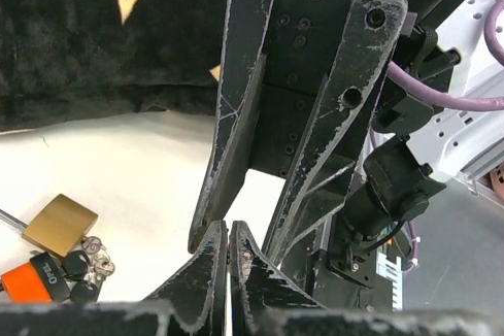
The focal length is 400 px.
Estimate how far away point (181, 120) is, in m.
0.561
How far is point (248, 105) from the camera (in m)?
0.176
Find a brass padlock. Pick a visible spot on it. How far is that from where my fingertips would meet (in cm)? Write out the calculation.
Where the fingertips would meet: pixel (228, 227), depth: about 14.9 cm
Brass padlock: pixel (60, 227), depth: about 37.8 cm
Forward = object depth - fingertip depth = 37.8 - 14.9 = 22.9 cm
Right of the fingertips: about -16.3 cm
Down from the fingertips: about 3.0 cm
Straight-line distance = sqrt(forward^2 + right^2 + down^2) = sqrt(22.9^2 + (-16.3)^2 + 3.0^2) = 28.3 cm
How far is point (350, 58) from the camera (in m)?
0.163
